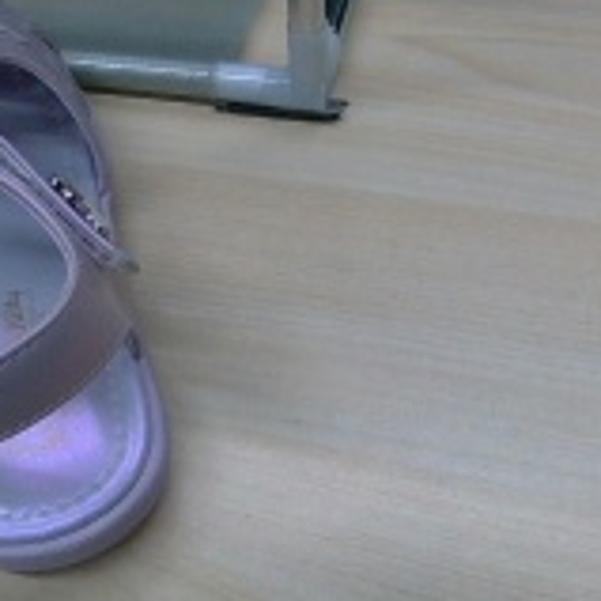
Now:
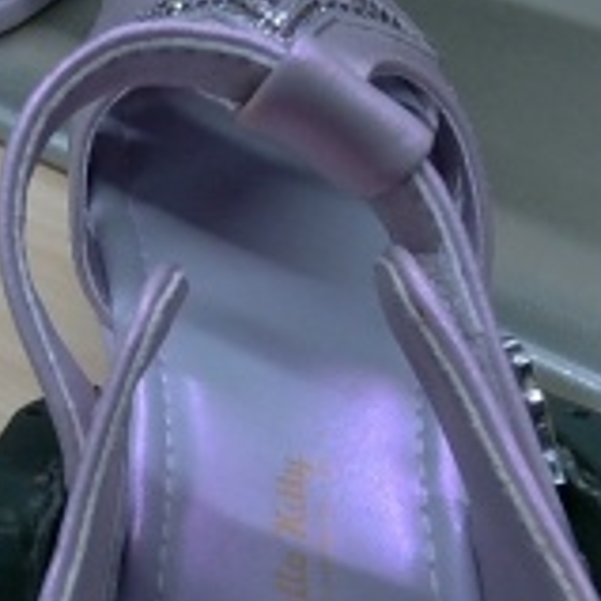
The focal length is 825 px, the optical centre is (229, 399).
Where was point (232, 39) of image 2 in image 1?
moved
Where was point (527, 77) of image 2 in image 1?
out of view
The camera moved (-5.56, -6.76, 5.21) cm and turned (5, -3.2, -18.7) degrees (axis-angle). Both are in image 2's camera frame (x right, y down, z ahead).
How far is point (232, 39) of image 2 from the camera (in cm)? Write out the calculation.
In image 1: it moved, so can't triangulate
Depth by eye ≈ 8.3 cm
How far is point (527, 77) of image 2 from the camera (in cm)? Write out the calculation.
In image 1: out of view, so can't triangulate
Depth by eye ≈ 29.6 cm
